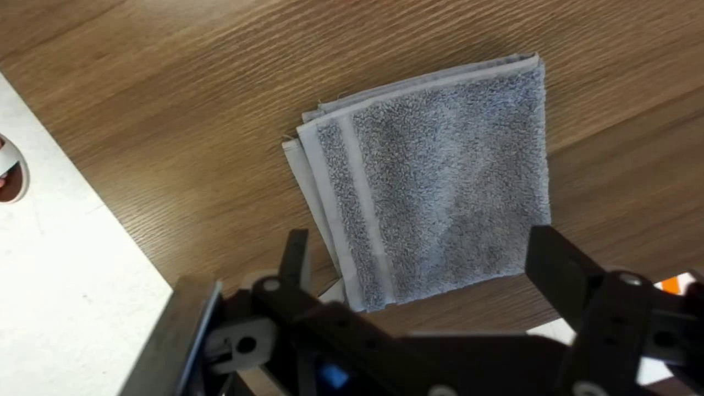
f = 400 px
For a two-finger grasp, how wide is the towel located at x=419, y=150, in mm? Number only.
166
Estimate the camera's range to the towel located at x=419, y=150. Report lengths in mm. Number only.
271
